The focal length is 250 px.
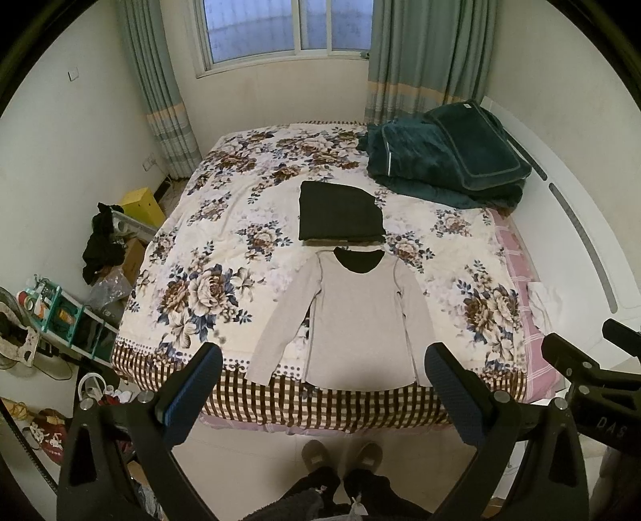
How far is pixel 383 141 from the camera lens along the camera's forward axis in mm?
993

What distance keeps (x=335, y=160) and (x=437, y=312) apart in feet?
2.816

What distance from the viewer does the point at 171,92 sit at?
1.226 m

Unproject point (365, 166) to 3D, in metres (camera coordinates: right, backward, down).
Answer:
(0.219, -1.098, -0.503)

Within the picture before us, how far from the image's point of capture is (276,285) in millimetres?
775

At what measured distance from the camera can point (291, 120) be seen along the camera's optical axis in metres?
1.564

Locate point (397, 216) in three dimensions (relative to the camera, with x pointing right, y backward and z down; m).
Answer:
(0.308, -0.929, -0.219)

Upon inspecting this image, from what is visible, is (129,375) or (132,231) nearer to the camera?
(129,375)

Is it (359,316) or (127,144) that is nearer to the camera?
(359,316)

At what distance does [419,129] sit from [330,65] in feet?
2.657

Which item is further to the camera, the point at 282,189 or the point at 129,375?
the point at 282,189

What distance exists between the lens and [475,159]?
830 millimetres

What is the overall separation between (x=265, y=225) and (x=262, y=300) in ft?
1.044

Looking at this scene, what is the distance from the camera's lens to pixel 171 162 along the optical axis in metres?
1.768

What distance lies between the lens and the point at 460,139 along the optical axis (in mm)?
878

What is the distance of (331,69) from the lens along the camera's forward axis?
1211mm

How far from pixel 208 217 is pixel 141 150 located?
1.423 metres

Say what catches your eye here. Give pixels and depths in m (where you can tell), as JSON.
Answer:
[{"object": "yellow box", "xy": [142, 204], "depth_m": 1.358}, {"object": "teal rack", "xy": [60, 316]}, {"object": "floral bed", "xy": [208, 249], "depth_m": 0.864}, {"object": "folded black garment", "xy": [339, 211], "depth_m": 0.787}, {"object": "light grey long-sleeved shirt", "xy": [356, 316], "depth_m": 0.712}]
